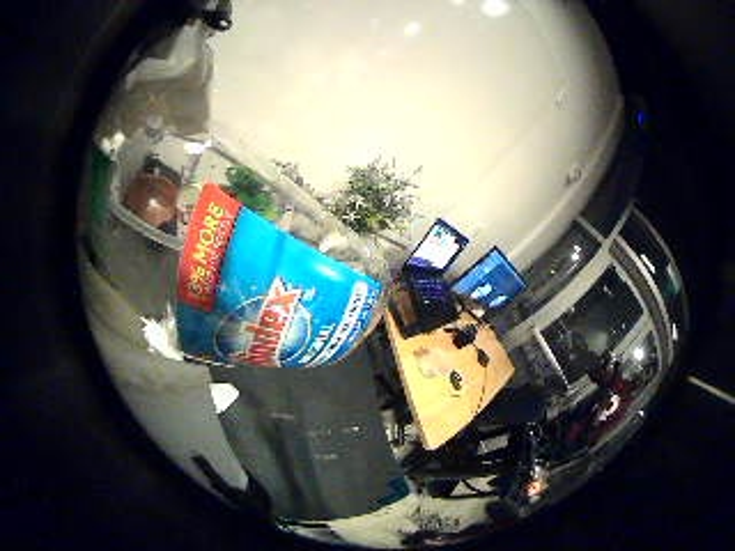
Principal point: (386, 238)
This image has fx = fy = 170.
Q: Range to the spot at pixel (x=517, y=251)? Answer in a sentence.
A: Relative to the camera, the spot at pixel (x=517, y=251) sits at a depth of 119.8 cm.
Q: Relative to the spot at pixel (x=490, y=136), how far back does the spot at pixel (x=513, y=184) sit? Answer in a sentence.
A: Behind the spot at pixel (x=490, y=136), at a greater camera distance, sits the spot at pixel (x=513, y=184), by 19.2 cm.
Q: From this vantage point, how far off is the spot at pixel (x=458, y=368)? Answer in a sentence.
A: The camera is separated from the spot at pixel (x=458, y=368) by 64.8 cm.
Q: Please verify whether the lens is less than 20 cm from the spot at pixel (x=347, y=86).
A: no
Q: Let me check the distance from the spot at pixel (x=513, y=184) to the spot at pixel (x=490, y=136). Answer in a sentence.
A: The estimated distance from the spot at pixel (x=490, y=136) to the spot at pixel (x=513, y=184) is 33.8 cm.
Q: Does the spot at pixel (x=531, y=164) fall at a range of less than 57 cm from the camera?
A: no
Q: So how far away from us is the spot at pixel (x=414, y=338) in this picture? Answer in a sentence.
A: The distance from the camera to the spot at pixel (x=414, y=338) is 64.3 cm.
